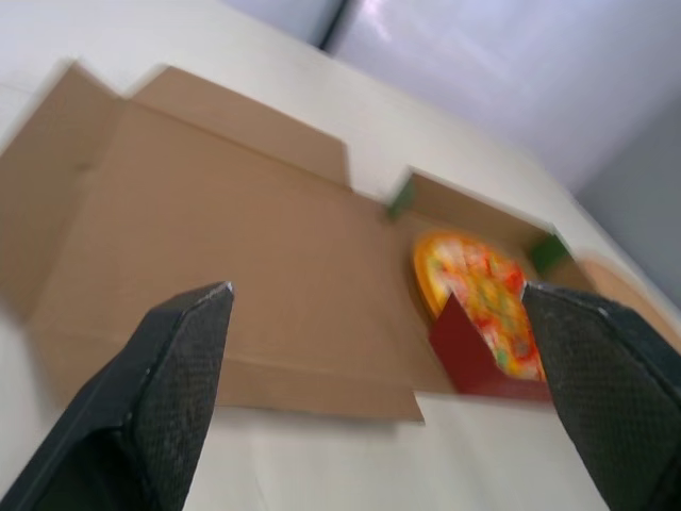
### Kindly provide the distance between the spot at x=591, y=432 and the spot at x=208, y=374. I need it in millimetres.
~73 millimetres.

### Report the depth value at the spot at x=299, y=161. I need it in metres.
~0.393 metres.

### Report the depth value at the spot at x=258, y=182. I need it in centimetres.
~34.2 centimetres.

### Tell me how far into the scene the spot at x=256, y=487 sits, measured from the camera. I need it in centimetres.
~18.2 centimetres.

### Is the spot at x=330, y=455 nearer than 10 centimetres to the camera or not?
Nope.

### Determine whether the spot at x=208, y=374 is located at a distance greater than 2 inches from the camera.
Yep.

